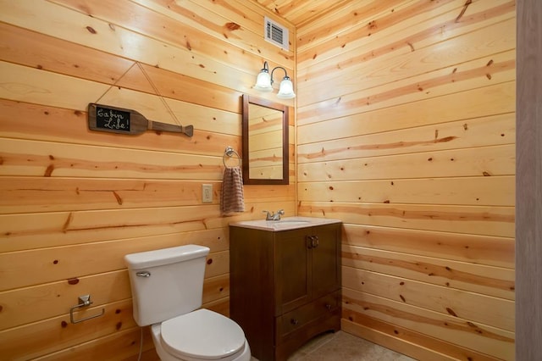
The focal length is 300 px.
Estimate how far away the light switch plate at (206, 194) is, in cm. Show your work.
Endpoints: (207, 183), (207, 203)
True span ≈ 13.1 cm
Apparent span = 203 − 183 = 20 px
Depth = focal length × true span / apparent span = 300 × 13.1 / 20 = 196.5 cm
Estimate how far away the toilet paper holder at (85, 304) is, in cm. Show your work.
Endpoints: (69, 319), (104, 308)
True span ≈ 18.6 cm
Apparent span = √((104 − 69)² + (319 − 308)²) = 37 px
Depth = focal length × true span / apparent span = 300 × 18.6 / 37 = 150.8 cm
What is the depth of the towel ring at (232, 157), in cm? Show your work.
Endpoints: (229, 146), (229, 167)
True span ≈ 15.1 cm
Apparent span = 167 − 146 = 21 px
Depth = focal length × true span / apparent span = 300 × 15.1 / 21 = 215.7 cm
